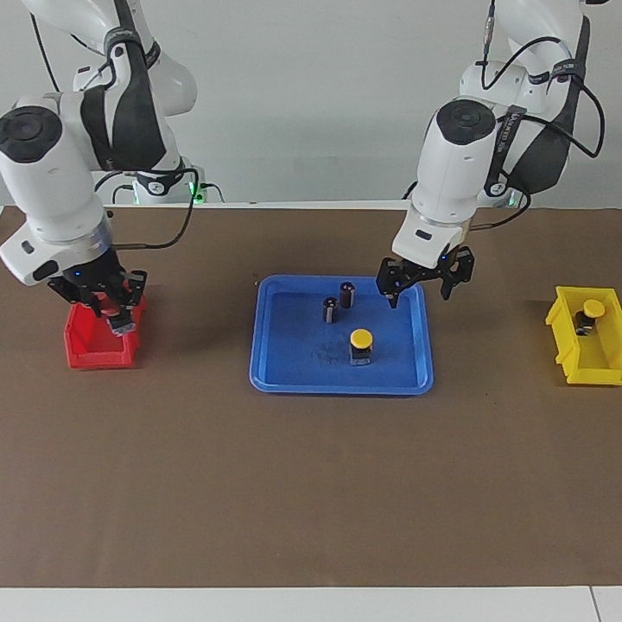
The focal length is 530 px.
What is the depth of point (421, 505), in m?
0.856
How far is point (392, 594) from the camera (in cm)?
77.6
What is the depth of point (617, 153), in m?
1.929
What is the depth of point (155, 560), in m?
0.799
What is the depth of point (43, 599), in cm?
76.5
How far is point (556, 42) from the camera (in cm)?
70.8
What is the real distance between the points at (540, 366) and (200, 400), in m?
0.634
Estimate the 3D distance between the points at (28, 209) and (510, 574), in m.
0.815
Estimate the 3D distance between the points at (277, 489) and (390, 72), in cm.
132.8
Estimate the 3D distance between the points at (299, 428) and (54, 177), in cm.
55.6
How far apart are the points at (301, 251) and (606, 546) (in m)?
0.776
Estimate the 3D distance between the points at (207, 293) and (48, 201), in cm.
52.6
